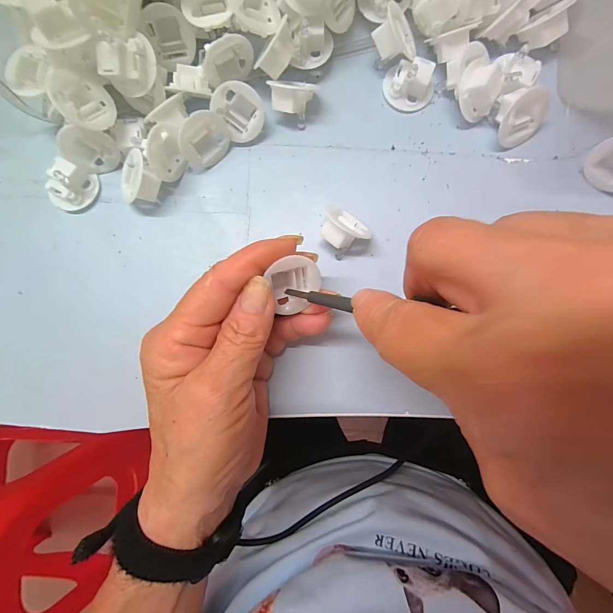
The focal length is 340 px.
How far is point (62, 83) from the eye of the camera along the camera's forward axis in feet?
0.610

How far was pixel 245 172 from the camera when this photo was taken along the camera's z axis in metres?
0.222

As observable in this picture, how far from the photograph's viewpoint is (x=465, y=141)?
0.715 feet

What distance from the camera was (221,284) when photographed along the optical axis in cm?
15.5

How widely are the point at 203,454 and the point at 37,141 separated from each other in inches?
9.59

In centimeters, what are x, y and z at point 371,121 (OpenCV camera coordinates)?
(4.3, -12.3, 22.2)

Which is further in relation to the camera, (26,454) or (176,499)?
(26,454)

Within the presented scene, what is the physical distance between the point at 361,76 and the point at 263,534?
362 mm

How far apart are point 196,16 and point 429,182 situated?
0.552 ft

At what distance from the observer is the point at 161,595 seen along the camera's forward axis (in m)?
0.164

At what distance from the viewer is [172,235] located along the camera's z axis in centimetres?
22.3

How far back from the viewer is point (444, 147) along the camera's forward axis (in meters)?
0.218

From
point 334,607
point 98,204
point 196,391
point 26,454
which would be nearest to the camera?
point 196,391

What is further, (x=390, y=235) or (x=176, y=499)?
(x=390, y=235)

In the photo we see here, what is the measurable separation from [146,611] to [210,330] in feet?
0.457

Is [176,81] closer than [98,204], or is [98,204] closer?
[176,81]

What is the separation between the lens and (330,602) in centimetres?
20.1

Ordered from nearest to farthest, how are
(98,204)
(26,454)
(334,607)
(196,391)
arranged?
(196,391) → (334,607) → (98,204) → (26,454)

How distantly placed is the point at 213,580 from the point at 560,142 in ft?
1.327

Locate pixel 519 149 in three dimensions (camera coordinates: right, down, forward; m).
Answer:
(0.136, -0.101, 0.215)

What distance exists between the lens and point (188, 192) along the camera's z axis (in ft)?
0.731

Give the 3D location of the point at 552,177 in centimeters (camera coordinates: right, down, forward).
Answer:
(15.5, -8.2, 21.2)
